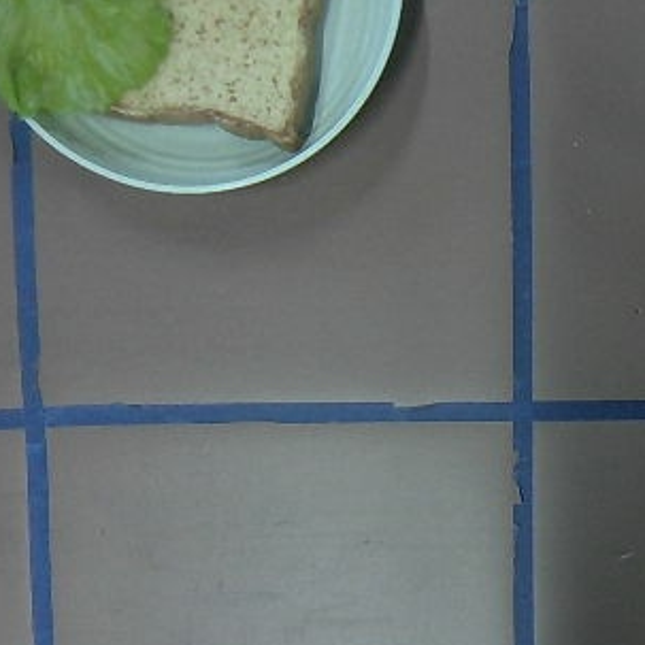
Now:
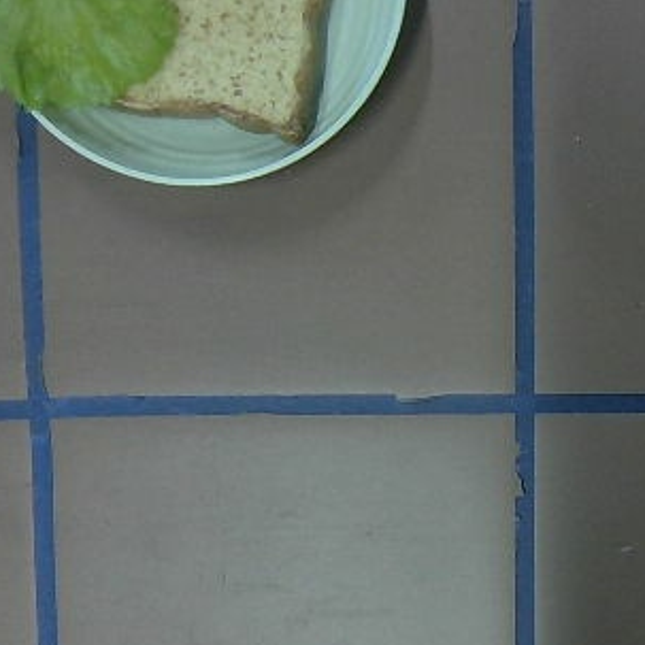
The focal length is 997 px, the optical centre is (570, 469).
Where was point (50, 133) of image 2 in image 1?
[43, 140]
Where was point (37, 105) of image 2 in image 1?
[30, 112]
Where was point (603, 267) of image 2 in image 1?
[601, 273]
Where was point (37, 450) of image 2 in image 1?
[32, 459]
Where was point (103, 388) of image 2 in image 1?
[98, 397]
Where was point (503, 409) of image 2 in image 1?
[501, 417]
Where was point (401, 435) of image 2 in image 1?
[398, 443]
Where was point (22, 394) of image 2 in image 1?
[17, 403]
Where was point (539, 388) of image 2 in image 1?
[537, 395]
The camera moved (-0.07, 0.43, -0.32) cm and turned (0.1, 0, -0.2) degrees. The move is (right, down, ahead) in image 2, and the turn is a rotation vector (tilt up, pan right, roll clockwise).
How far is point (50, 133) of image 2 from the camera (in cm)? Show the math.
Match in image 1: (43, 140)
Lens distortion: small
Corrected for the turn = (43, 140) rotated by (-0.1, 0, 0.2) degrees = (44, 140)
Shift in y = 140 - 133 = 7 px, too small to triangulate
Estimated depth: about 48.1 cm
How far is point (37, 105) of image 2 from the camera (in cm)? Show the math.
Match in image 1: (30, 112)
Lens distortion: small
Corrected for the turn = (30, 112) rotated by (-0.1, 0, 0.2) degrees = (32, 112)
Shift in y = 112 - 105 = 7 px, too small to triangulate
Estimated depth: about 45.9 cm
